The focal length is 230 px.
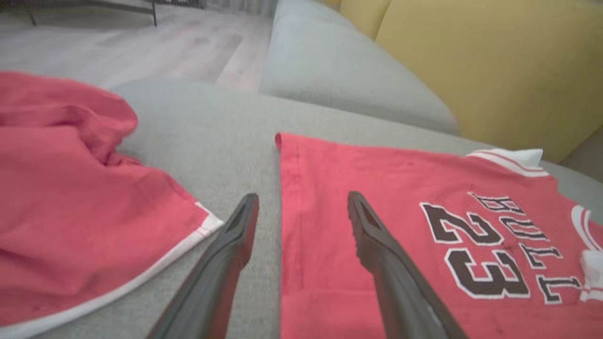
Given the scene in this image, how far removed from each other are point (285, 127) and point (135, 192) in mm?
188

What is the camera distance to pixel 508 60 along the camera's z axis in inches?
22.54

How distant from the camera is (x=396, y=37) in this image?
3.767ft

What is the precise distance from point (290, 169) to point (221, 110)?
159mm

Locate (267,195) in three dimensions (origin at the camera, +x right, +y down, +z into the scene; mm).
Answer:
(-31, 14, 208)

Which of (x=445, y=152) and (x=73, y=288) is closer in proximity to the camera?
(x=73, y=288)

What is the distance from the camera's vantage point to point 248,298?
0.15 metres

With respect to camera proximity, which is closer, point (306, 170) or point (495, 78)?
point (306, 170)

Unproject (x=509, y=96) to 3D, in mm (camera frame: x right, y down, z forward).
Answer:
(532, -211, 562)

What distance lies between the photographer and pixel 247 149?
25.0 cm

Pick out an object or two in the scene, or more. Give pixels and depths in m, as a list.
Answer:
- jersey [424, 189]: 0.253 m

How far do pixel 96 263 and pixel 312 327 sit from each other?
127 millimetres

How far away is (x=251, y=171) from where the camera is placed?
0.23 meters

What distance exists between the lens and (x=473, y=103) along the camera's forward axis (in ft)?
2.15

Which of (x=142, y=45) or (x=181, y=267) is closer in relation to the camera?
(x=181, y=267)

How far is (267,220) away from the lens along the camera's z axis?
189 mm

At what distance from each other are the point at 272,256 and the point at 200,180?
96mm

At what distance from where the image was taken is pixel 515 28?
0.56 m
